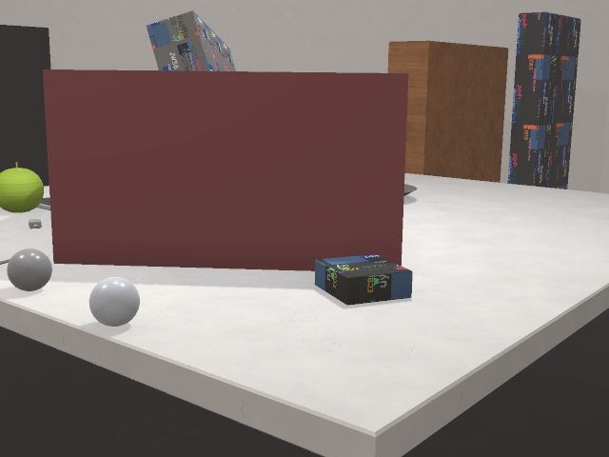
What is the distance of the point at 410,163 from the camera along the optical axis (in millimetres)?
2255

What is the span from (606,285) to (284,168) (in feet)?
1.211

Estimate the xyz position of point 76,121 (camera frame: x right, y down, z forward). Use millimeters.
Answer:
(-253, -119, 832)

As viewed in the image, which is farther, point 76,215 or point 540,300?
point 76,215

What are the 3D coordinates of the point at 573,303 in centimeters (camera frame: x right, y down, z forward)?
(26.4, 7.3, 73.6)

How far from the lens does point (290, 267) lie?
0.848 meters

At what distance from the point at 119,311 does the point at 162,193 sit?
9.28 inches

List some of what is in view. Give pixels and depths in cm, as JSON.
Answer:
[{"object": "ball", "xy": [114, 302], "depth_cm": 63.1}]

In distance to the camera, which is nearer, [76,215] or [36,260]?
[36,260]

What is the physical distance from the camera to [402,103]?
0.803 meters

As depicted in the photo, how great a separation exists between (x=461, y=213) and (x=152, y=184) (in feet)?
1.873

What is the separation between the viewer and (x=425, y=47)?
7.107 ft

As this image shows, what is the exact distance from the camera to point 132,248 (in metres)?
0.857

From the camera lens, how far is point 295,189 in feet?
2.723

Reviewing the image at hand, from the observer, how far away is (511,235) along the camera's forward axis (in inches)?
41.41

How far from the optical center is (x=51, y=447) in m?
1.673

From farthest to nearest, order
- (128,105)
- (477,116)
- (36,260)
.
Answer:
(477,116), (128,105), (36,260)

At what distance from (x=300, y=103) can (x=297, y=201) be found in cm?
10.8
